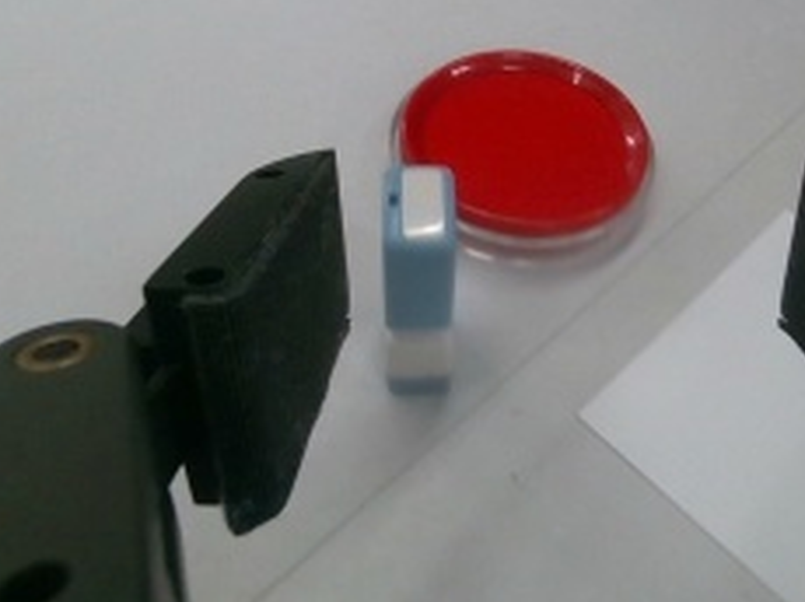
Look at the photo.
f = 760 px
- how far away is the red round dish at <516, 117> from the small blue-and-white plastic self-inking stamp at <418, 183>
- 7.7 centimeters
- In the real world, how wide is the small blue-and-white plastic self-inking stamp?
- 1.4 centimeters
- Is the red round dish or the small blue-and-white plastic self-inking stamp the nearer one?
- The small blue-and-white plastic self-inking stamp
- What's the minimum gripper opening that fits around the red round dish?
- 7.5 centimeters
